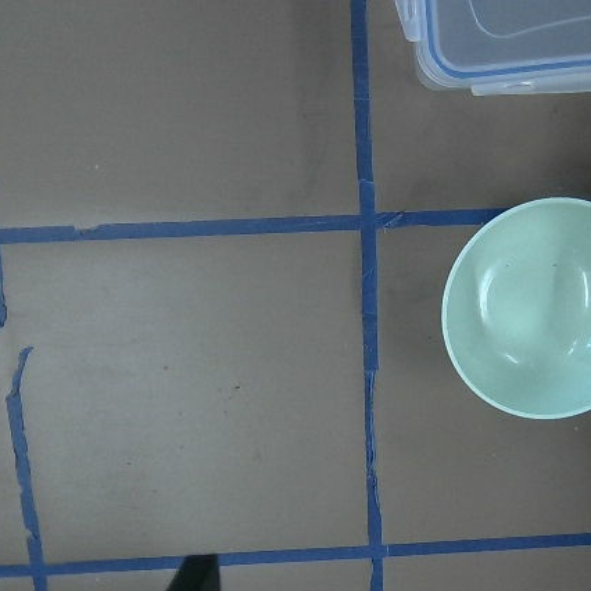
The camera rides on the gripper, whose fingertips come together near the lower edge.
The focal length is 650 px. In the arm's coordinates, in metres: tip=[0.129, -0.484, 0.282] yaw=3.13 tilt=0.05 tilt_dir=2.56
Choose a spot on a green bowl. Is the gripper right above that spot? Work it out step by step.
Green bowl: at (554, 297)
Spot straight below the gripper: (365, 358)
Gap right in the picture ≈ 0.131 m
Gap up in the picture ≈ 0.040 m
Picture right, in the arm's axes = (cos(yaw), sin(yaw)) = (cos(3.13), sin(3.13)) = (-1.000, 0.012)
Picture up, in the arm's axes = (-sin(yaw), cos(yaw)) = (-0.012, -1.000)
Move = gap right * picture right + gap up * picture up = 0.131 * (-1.000, 0.012) + 0.040 * (-0.012, -1.000) = (-0.131, -0.038) m
New position = tip + move = (0.129, -0.484) + (-0.131, -0.038) = (-0.002, -0.522) m
Length of the move = sqrt((-0.131)^2 + (-0.038)^2) = 0.136 m
Lined up (within 0.02 m)? 0.136 >= 0.02, so no
